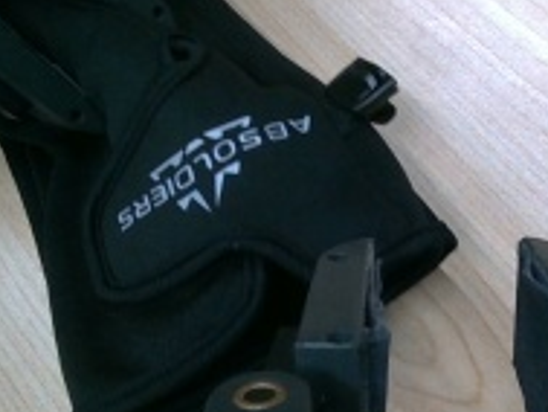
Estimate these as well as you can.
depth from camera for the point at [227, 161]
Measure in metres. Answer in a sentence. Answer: The depth of the point at [227, 161] is 0.137 m.
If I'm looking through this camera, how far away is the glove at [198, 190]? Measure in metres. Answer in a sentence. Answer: The camera is separated from the glove at [198, 190] by 0.138 m.
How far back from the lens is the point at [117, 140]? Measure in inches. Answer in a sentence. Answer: The estimated depth of the point at [117, 140] from the camera is 6.0 in.
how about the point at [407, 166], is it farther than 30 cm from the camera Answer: no
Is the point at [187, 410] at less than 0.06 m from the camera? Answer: no
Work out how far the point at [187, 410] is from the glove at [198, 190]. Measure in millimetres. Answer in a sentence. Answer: Taking depth into account, the point at [187, 410] and the glove at [198, 190] are 45 mm apart.
